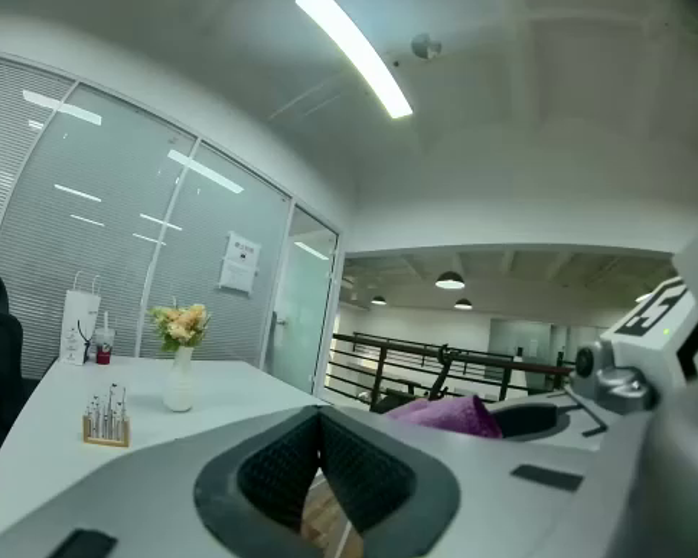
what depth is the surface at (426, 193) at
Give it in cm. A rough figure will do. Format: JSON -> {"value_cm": 273}
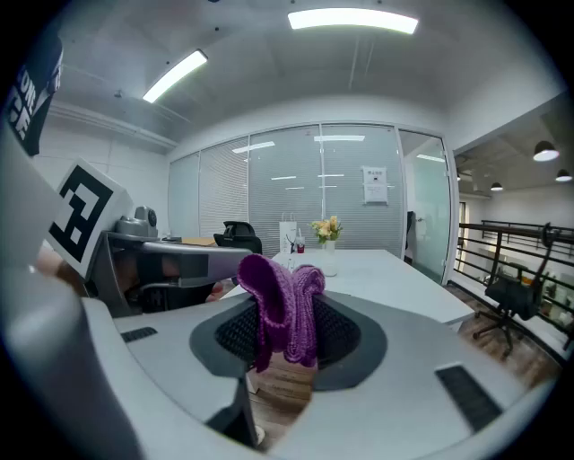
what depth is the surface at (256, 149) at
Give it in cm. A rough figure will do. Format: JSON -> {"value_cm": 199}
